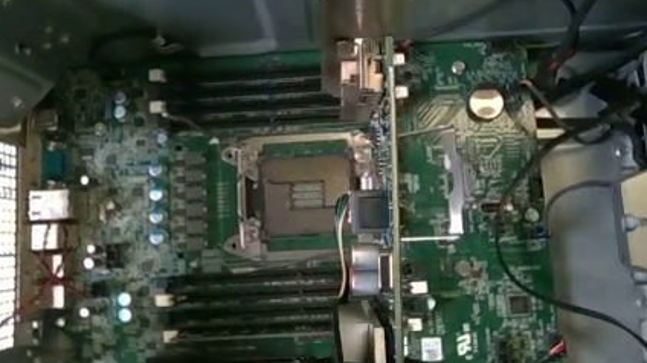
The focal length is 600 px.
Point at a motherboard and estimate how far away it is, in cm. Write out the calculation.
Position in the image: (212, 174)
Edge pixels: (72, 268), (546, 244)
Apparent span = sqrt((546 - 72)^2 + (268 - 244)^2) = 475 px
Actual span: about 28.8 cm
Distance from the camera = focal length * actual span / apparent span = 600 * 28.8 / 475 = 36.4 cm
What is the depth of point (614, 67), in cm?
37.5
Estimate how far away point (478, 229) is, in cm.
36.1
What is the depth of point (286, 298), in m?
0.36
